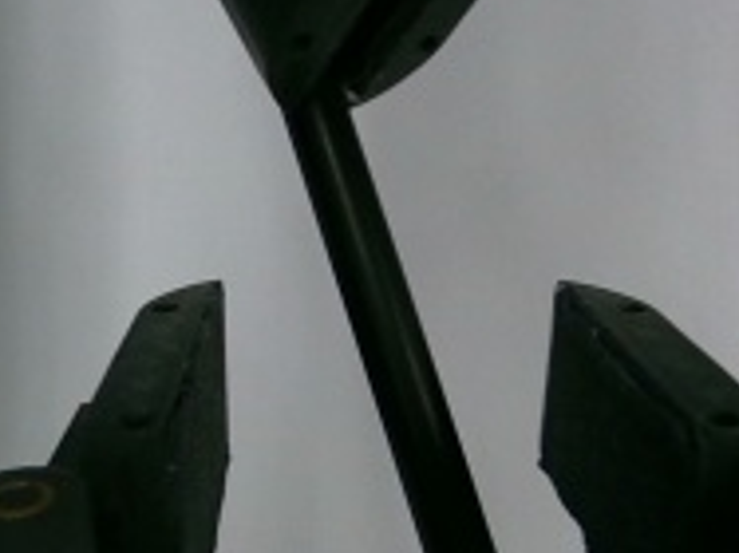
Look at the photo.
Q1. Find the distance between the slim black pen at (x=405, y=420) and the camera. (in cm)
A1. 9.7 centimeters

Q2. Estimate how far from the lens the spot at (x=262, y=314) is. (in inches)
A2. 8.1 inches

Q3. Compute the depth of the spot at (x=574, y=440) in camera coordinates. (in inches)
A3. 3.7 inches

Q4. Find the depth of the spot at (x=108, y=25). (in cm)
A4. 19.4 centimeters

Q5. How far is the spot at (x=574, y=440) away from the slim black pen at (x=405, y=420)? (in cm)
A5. 1.9 centimeters

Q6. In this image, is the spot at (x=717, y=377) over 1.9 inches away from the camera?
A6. yes

